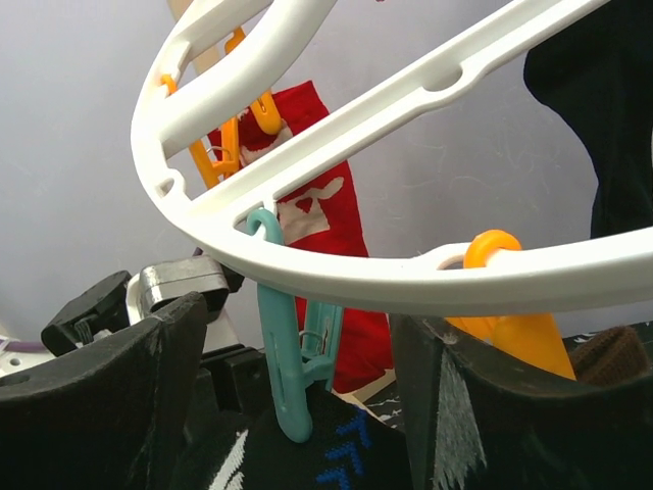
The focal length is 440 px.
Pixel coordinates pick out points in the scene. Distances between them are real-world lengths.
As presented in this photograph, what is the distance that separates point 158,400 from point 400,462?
0.088 m

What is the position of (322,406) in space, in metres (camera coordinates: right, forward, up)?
(-0.001, 0.158, -0.058)

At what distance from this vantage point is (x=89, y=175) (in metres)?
0.562

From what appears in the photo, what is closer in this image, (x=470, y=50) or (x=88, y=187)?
(x=470, y=50)

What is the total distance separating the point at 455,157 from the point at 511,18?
0.397 metres

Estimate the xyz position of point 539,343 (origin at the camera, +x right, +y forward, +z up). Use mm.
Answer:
(56, 117, -26)

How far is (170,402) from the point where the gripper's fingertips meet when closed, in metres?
0.052

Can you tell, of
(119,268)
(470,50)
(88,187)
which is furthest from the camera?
(119,268)

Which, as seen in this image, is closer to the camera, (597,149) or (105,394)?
(105,394)

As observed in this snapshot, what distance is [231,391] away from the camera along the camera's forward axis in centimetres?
23.7

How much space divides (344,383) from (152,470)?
270 mm

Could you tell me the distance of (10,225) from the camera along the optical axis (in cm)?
61.0

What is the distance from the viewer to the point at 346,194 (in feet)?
0.988

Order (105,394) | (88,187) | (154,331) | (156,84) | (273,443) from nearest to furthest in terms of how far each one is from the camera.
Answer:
(105,394) < (154,331) < (273,443) < (156,84) < (88,187)

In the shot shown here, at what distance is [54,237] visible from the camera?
2.006 feet

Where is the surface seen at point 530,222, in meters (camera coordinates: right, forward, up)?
(0.242, 0.530, 0.027)

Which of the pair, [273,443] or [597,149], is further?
[597,149]

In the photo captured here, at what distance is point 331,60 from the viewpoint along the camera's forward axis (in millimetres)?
472

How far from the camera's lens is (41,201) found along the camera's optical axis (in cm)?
58.8

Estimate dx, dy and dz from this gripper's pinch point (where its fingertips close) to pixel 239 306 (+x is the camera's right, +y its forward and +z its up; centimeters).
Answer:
(-11.3, 47.4, -6.8)

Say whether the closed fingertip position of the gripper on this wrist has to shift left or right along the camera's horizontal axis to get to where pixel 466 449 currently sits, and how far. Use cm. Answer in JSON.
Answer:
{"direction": "right", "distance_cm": 3.5}

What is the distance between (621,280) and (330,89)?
0.437 m

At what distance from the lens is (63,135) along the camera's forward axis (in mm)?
542

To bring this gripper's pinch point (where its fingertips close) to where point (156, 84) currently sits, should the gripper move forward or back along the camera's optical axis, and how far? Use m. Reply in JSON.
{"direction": "forward", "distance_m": 0.069}

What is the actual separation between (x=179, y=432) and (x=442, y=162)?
45.2cm

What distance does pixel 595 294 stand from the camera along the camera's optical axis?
3.73 inches

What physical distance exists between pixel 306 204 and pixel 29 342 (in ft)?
0.803
